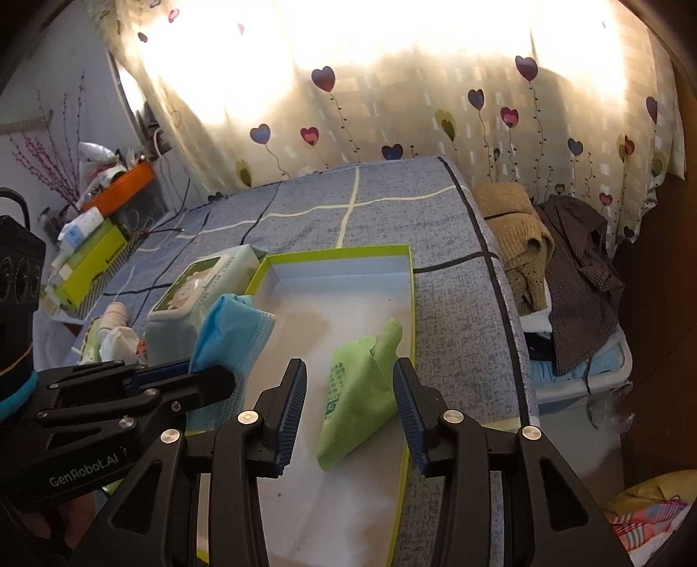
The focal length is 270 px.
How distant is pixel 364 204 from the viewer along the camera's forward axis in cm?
38.3

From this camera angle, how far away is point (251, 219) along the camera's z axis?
1.472 feet

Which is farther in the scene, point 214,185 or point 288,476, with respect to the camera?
point 214,185

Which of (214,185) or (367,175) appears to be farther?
(214,185)

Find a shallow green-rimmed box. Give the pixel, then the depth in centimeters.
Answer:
(335, 253), 26.2 centimeters

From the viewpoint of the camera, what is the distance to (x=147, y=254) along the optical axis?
0.508m

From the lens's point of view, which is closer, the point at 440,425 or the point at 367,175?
the point at 440,425

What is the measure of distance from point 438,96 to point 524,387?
548 millimetres

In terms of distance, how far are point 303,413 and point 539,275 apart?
15.51 inches

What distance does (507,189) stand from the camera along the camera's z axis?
1.366ft

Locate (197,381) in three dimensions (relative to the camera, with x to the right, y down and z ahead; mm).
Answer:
(-75, 42, 114)

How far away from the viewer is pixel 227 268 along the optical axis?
236 mm

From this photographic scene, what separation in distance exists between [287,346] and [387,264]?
0.397ft

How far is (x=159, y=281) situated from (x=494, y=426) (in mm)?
505

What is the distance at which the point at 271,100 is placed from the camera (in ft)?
1.508

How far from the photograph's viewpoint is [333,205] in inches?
15.65

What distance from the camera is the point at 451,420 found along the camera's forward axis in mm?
72

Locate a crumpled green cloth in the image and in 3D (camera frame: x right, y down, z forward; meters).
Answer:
(361, 392), at (0.008, 0.058, 0.155)

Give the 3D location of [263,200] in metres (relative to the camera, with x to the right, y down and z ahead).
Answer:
(-0.169, -0.192, 0.496)
